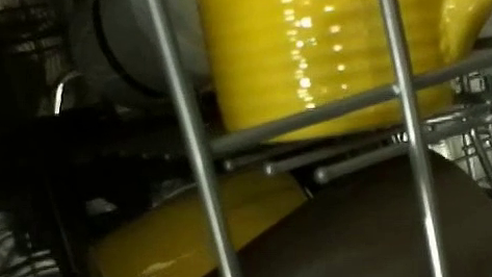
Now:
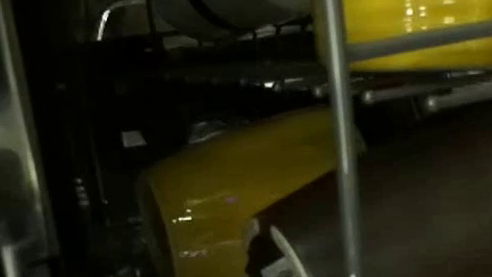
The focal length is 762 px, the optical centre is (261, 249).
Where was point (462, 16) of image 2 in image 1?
[352, 83]
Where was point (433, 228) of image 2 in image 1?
out of view
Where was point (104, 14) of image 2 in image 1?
[58, 87]
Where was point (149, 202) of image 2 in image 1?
out of view
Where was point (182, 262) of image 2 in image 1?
out of view
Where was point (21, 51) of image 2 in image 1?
out of view
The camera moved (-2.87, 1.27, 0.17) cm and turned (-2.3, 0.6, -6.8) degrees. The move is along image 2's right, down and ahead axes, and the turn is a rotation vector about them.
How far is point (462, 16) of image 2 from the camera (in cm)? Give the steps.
In image 1: (352, 83)
Lens distortion: small
Without the rotation = (352, 83) rotated by (2.3, -0.6, 6.8) degrees = (366, 63)
Disparity in x = 366 - 462 = -96 px
Pixels from centre = 366 - 261 = 105 px
Depth = (focal length * move right - pixels from centre * move ahead) / disparity = (762 * (-2.87) - 105 * 0.17) / (-96) = (-2186.94 - 17.85) / (-96) = -2204.79 / (-96) = 23.0 cm
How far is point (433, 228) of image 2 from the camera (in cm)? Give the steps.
In image 1: out of view, so can't triangulate
Estimated depth: about 24.9 cm
